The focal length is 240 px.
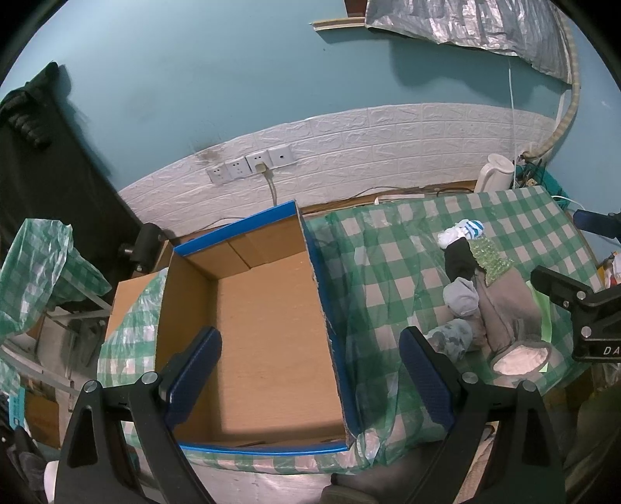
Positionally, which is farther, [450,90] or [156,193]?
[156,193]

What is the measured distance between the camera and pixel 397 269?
358mm

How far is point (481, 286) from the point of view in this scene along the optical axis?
295mm

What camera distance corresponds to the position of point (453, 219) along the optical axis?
0.39 m

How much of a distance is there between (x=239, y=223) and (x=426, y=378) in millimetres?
315

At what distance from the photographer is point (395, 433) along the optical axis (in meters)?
0.22

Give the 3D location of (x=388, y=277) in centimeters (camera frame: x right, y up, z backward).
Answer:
(12.3, -2.4, -35.3)

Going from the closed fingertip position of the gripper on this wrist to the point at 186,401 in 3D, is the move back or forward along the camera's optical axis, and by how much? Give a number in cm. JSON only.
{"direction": "back", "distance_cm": 6.2}

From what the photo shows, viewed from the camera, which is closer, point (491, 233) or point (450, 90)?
point (491, 233)

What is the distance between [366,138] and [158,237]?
97.8cm

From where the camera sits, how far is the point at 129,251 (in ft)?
2.76

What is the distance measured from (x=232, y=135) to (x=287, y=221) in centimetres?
56.2

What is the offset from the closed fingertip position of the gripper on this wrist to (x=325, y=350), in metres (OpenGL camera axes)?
(0.023, -0.087, -0.179)

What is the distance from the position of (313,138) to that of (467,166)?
665 mm

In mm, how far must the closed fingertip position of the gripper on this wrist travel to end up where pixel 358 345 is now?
188

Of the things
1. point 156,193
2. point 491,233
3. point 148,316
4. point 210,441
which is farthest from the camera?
point 156,193

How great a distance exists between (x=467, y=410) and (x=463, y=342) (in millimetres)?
248

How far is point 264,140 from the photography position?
727mm

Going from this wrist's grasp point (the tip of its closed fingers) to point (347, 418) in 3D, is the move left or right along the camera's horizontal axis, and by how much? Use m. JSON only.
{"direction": "right", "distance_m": 0.033}

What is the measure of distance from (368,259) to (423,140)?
2.139 ft

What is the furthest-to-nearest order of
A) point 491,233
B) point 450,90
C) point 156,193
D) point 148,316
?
point 156,193, point 450,90, point 148,316, point 491,233

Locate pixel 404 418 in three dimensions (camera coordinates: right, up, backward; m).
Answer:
(0.116, -0.191, -0.226)

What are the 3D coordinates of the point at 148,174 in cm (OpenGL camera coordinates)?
(-66.0, 35.8, -76.9)

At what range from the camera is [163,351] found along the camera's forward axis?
25.7 centimetres

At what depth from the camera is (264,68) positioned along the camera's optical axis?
516 millimetres

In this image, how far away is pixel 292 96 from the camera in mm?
602
